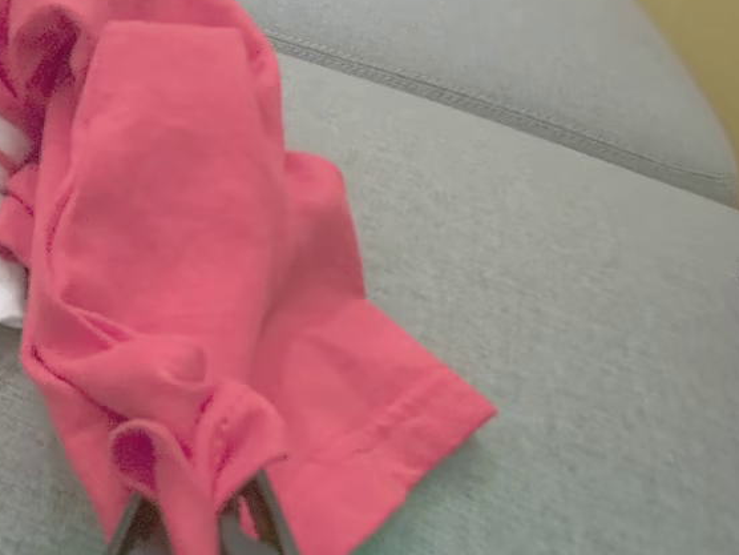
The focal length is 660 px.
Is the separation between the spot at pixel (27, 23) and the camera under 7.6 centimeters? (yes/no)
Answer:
No.
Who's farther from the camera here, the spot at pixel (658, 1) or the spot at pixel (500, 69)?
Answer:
The spot at pixel (658, 1).
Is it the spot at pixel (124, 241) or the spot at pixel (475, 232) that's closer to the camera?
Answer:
The spot at pixel (124, 241).
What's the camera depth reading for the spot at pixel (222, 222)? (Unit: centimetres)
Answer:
About 12.8 centimeters.
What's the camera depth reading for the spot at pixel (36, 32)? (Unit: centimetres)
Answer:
About 14.6 centimeters.
